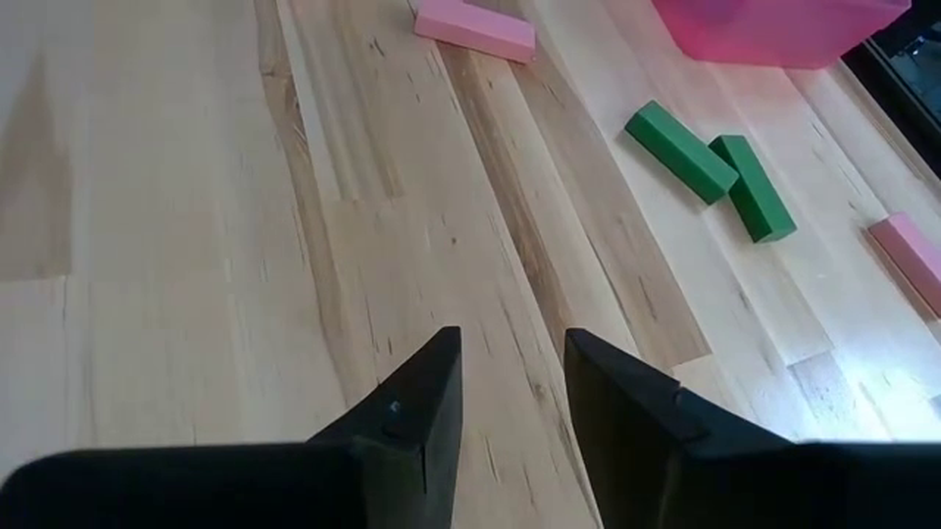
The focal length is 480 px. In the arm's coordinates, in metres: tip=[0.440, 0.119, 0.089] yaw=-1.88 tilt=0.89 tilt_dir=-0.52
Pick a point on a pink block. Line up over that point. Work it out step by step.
Pink block: at (909, 249)
Spot straight below the gripper: (445, 424)
Gap right in the picture ≈ 0.312 m
Gap up in the picture ≈ 0.129 m
Picture right, in the arm's axes = (cos(yaw), sin(yaw)) = (cos(-1.88), sin(-1.88)) = (-0.304, -0.953)
Picture up, in the arm's axes = (-sin(yaw), cos(yaw)) = (0.953, -0.304)
Move = gap right · picture right + gap up · picture up = 0.312 · (-0.304, -0.953) + 0.129 · (0.953, -0.304) = (0.028, -0.337) m
New position = tip + move = (0.440, 0.119) + (0.028, -0.337) = (0.468, -0.218) m
Length of the move = √(0.028² + (-0.337)²) = 0.338 m
Already lined up (within 0.02 m)? 0.338 ≥ 0.02, so no
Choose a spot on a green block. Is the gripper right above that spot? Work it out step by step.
Green block: at (655, 127)
Spot straight below the gripper: (445, 424)
Gap right in the picture ≈ 0.122 m
Gap up in the picture ≈ 0.182 m
Picture right, in the arm's axes = (cos(yaw), sin(yaw)) = (cos(-1.88), sin(-1.88)) = (-0.304, -0.953)
Picture up, in the arm's axes = (-sin(yaw), cos(yaw)) = (0.953, -0.304)
Move = gap right · picture right + gap up · picture up = 0.122 · (-0.304, -0.953) + 0.182 · (0.953, -0.304) = (0.136, -0.172) m
New position = tip + move = (0.440, 0.119) + (0.136, -0.172) = (0.576, -0.053) m
Length of the move = √(0.136² + (-0.172)²) = 0.219 m
Lined up (within 0.02 m)? 0.219 ≥ 0.02, so no
